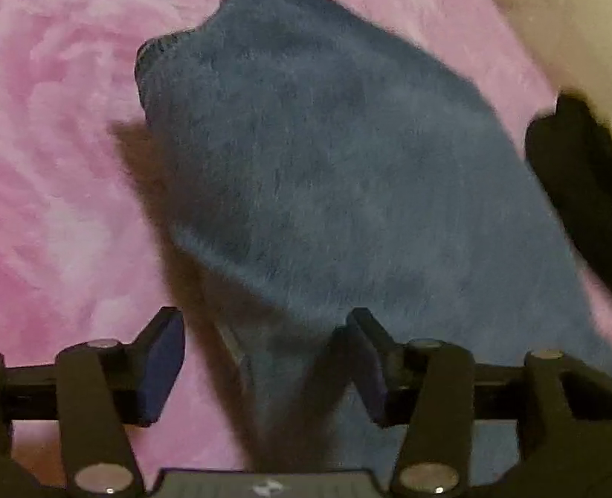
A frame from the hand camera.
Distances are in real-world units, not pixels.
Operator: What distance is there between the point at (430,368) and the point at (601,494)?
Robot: 0.043 metres
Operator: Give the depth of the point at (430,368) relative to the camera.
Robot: 0.097 metres
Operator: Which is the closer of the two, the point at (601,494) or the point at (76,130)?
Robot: the point at (601,494)
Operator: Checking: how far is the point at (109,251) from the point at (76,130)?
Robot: 0.054 metres
